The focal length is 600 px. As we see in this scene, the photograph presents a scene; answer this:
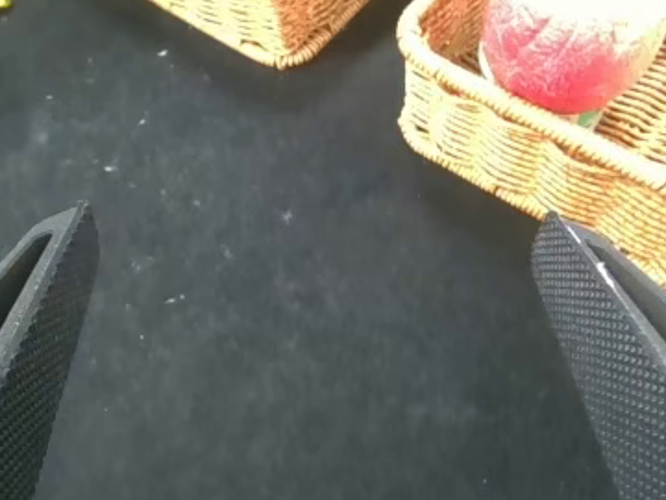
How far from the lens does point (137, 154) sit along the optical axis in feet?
1.152

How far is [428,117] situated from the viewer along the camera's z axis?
12.20 inches

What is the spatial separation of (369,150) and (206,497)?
0.193 m

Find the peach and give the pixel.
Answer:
[570,21]

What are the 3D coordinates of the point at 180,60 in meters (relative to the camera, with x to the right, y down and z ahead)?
(-0.099, -0.123, 0.382)

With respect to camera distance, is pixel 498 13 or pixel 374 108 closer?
pixel 498 13

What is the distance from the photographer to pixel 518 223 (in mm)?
302

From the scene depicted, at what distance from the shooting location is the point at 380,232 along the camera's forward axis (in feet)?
1.013

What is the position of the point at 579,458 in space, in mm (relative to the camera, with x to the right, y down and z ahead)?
(99, 84, 251)

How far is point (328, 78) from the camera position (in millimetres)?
358

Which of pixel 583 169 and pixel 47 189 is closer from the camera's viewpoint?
pixel 583 169

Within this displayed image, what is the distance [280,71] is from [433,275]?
162 mm

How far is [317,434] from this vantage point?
26.6cm

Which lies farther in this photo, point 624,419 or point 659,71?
point 659,71

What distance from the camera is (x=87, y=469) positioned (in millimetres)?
269

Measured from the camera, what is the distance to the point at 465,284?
0.955 ft

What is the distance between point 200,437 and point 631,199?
209 mm

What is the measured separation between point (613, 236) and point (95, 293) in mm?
253
